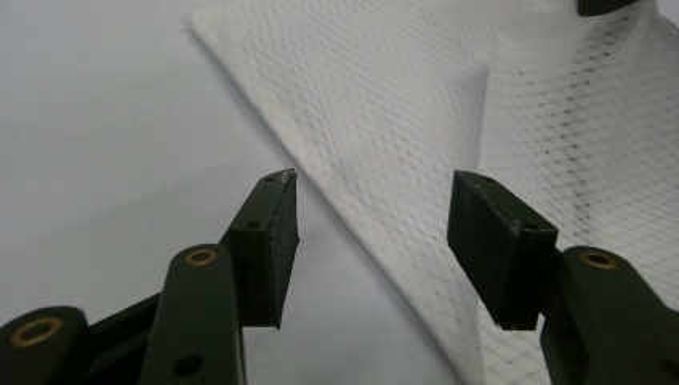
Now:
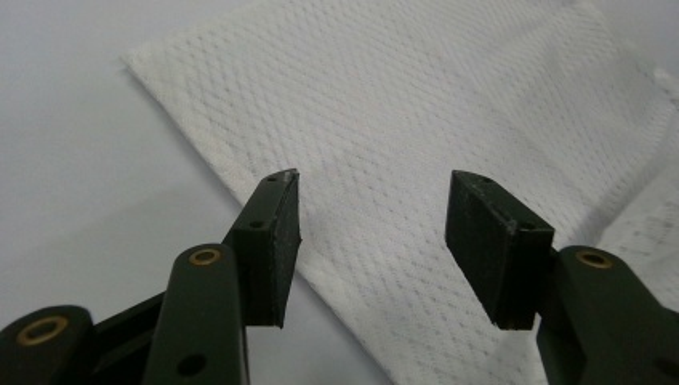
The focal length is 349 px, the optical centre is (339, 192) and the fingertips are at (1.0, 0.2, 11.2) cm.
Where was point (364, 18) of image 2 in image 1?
[394, 4]
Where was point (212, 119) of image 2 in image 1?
[263, 74]
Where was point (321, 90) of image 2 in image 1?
[354, 61]
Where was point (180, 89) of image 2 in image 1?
[235, 45]
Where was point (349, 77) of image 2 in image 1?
[380, 53]
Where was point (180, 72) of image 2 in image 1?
[236, 33]
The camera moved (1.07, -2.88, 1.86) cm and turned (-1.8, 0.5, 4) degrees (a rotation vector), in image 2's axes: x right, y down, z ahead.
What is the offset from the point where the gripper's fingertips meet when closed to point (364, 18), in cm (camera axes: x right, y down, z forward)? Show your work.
Match in image 1: (394, 4)
Lens distortion: small
Corrected for the turn = (394, 4) rotated by (1.8, -0.5, -4) degrees = (378, -14)
Disparity in y = -14 − 18 = -32 px
Pixels from centre = -14 − 192 = -206 px
Depth = (focal length × move down − pixels from centre × move ahead) / disparity = (349 × (-2.88) − (-206) × 1.86) / (-32) = (-1005.12 − (-383.16)) / (-32) = -621.96 / (-32) = 19.4 cm
Right of the camera = (x − centre x) × depth / focal length = (364 − 339) × 19.4 / 349 = 1.4 cm
Down from the camera = (y − centre y) × depth / focal length = (18 − 192) × 19.4 / 349 = -9.7 cm
From the fingertips = (right, down, depth) − fingertips = (1.4, -9.7, 19.4) − (1.0, 0.2, 11.2) = (0.4, -9.9, 8.2) cm
Would closing now pinch that exact spot? no
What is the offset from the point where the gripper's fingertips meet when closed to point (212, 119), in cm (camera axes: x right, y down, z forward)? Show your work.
Match in image 1: (263, 74)
Lens distortion: small
Corrected for the turn = (263, 74) rotated by (1.8, -0.5, -4) degrees = (250, 67)
Disparity in y = 67 − 119 = -52 px
Pixels from centre = 67 − 192 = -125 px
Depth = (focal length × move down − pixels from centre × move ahead) / disparity = (349 × (-2.88) − (-125) × 1.86) / (-52) = (-1005.12 − (-232.5)) / (-52) = -772.62 / (-52) = 14.9 cm
Right of the camera = (x − centre x) × depth / focal length = (212 − 339) × 14.9 / 349 = -5.4 cm
Down from the camera = (y − centre y) × depth / focal length = (119 − 192) × 14.9 / 349 = -3.1 cm
From the fingertips = (right, down, depth) − fingertips = (-5.4, -3.1, 14.9) − (1.0, 0.2, 11.2) = (-6.4, -3.3, 3.7) cm
Would closing now pinch that exact spot? no
